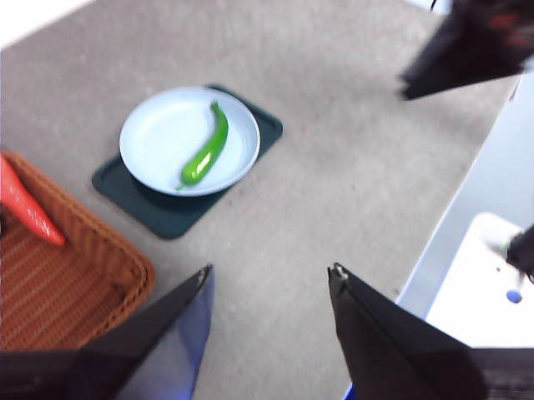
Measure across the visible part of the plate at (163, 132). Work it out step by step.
True size ~ 20.4 cm
Opposite edges: (119, 142), (259, 142)
Apparent size = 259 - 119 = 140 px
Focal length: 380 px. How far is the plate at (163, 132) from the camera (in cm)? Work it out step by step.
Distance from the camera = focal length * true size / apparent size = 380 * 20.4 / 140 = 55.4 cm
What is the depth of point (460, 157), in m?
0.61
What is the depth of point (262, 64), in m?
0.70
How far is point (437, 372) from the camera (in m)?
0.07
